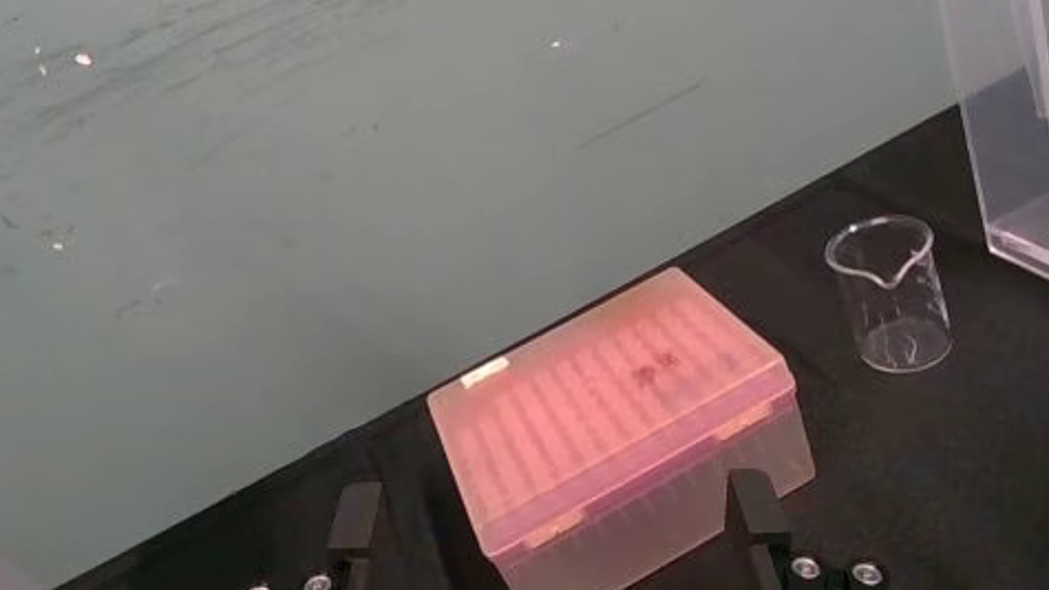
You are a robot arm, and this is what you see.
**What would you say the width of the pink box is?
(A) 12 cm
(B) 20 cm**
(A)

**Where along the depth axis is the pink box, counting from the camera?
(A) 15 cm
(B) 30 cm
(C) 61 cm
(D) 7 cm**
(B)

